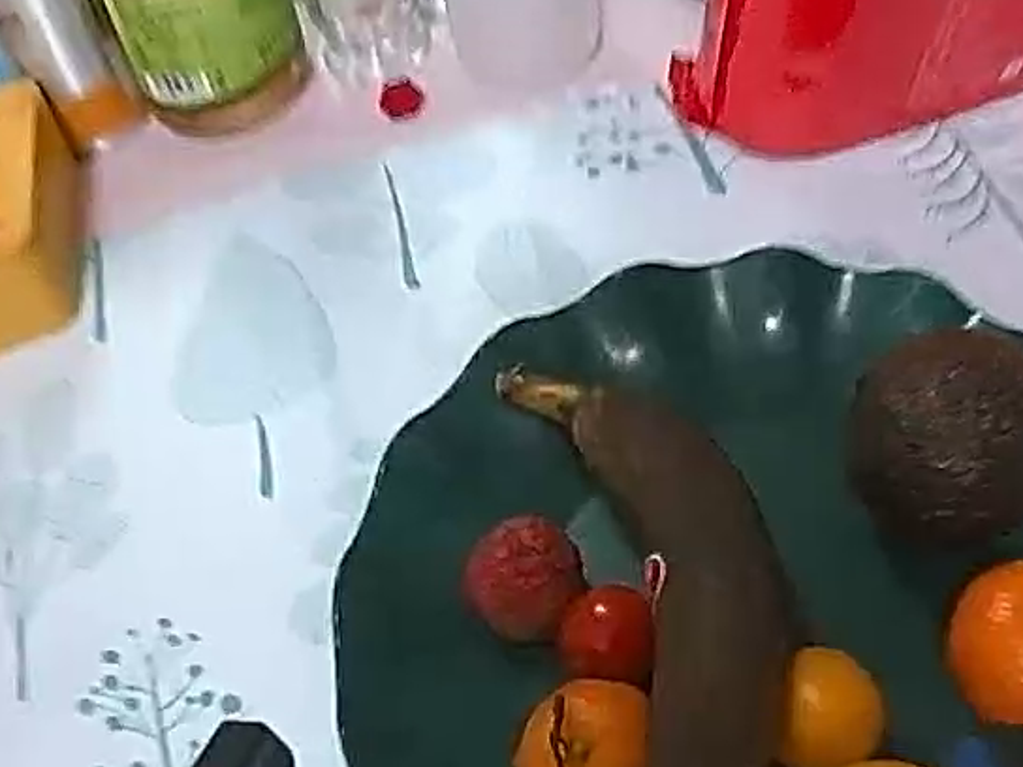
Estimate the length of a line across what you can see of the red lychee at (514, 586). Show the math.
Physical span ≈ 3.4 cm
Endpoints: (489, 631), (552, 522)
Apparent span = sqrt((552 - 489)^2 + (631 - 522)^2) = 126 px
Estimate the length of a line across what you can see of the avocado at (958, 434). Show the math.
Physical span ≈ 6.7 cm
Endpoints: (916, 553), (998, 327)
Apparent span = sqrt((998 - 916)^2 + (553 - 327)^2) = 240 px
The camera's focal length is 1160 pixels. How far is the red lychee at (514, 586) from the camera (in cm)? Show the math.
Distance = focal length * physical span / apparent span = 1160 * 3.4 / 126 = 31.3 cm
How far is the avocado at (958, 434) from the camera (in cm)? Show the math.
Distance = focal length * physical span / apparent span = 1160 * 6.7 / 240 = 32.4 cm
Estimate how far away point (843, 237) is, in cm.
40.3
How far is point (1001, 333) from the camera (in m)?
0.345
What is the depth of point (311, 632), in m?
0.333
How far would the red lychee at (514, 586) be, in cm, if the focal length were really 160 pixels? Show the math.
Distance = focal length * physical span / apparent span = 160 * 3.4 / 126 = 4.3 cm
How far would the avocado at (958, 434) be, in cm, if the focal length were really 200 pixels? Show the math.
Distance = focal length * physical span / apparent span = 200 * 6.7 / 240 = 5.6 cm
